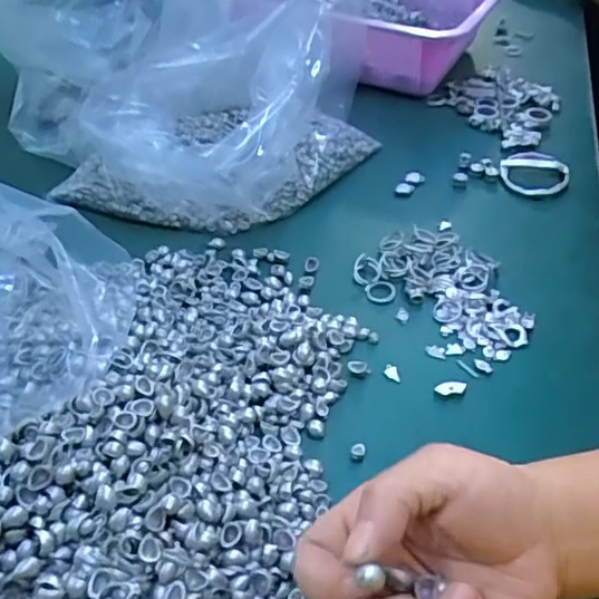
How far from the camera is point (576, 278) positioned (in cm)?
46.9

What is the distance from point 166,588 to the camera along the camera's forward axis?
293 mm

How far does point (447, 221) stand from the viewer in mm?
521

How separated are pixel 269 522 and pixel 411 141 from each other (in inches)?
15.73

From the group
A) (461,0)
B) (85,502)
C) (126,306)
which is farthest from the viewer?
(461,0)

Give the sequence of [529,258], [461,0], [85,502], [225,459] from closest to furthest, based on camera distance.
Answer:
1. [85,502]
2. [225,459]
3. [529,258]
4. [461,0]

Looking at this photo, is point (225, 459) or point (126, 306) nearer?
point (225, 459)

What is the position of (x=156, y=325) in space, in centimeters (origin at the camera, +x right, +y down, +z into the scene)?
(-9.3, 1.7, 42.6)

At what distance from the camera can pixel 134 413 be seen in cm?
34.5

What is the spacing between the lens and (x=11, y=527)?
0.989 ft

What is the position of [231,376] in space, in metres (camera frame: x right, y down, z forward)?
(-0.041, 0.047, 0.397)

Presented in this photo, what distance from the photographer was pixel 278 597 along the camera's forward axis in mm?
312

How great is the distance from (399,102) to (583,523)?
497 millimetres

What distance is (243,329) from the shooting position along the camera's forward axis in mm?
424

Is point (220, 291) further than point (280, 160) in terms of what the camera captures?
No

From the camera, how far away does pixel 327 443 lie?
1.232 ft

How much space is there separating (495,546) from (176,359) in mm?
218

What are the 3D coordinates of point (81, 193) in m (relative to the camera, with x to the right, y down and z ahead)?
(-0.181, -0.088, 0.541)

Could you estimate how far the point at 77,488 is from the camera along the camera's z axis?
321 mm

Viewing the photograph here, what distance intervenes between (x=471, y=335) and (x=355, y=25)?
1.103 ft

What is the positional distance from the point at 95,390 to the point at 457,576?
0.681 feet

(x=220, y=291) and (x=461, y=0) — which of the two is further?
(x=461, y=0)

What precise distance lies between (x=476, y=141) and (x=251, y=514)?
1.355 ft
